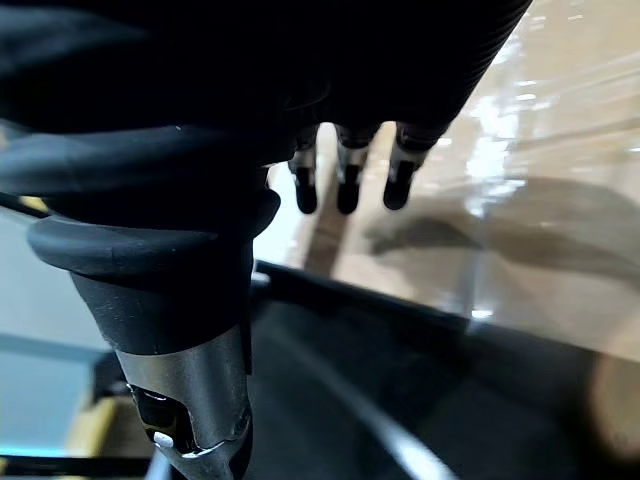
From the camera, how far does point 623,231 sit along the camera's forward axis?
95 mm

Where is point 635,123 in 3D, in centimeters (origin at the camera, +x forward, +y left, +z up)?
(9.8, -10.7, 4.2)

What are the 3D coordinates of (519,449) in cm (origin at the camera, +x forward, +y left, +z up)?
(9.9, -6.8, -6.6)

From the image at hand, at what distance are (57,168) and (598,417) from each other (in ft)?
0.467

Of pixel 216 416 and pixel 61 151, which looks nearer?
pixel 61 151

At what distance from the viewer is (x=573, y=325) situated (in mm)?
98

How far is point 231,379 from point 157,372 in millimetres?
17

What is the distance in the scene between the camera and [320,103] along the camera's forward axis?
7.6 centimetres

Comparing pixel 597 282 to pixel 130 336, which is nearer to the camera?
pixel 130 336

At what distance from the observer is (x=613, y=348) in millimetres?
89

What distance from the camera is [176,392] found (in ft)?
0.229

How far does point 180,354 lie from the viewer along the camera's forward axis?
0.066 meters

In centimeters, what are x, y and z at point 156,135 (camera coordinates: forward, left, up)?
(4.4, 2.3, 1.7)

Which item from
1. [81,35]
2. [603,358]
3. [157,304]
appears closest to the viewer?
[81,35]

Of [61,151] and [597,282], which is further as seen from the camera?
[597,282]

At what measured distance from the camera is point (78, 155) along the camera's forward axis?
0.043 meters

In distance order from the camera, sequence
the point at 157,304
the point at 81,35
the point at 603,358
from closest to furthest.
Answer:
1. the point at 81,35
2. the point at 157,304
3. the point at 603,358

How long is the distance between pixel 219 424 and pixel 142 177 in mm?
65

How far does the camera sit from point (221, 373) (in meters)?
0.073

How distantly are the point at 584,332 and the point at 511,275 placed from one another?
2.9 centimetres

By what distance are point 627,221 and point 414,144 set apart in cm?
7.1

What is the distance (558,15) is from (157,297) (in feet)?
0.619

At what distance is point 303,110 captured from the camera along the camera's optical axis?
0.072m
